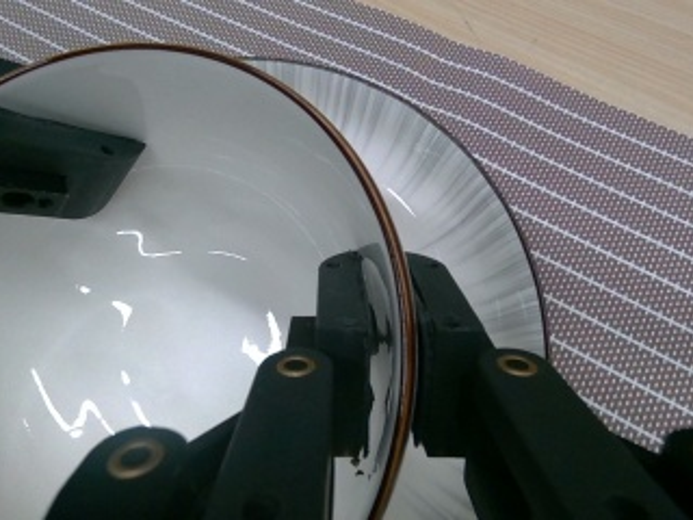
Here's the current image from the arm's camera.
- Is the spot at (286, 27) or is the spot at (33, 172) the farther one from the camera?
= spot at (286, 27)
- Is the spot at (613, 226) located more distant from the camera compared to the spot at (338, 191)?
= Yep
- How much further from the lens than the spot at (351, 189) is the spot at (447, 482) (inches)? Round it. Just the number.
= 1
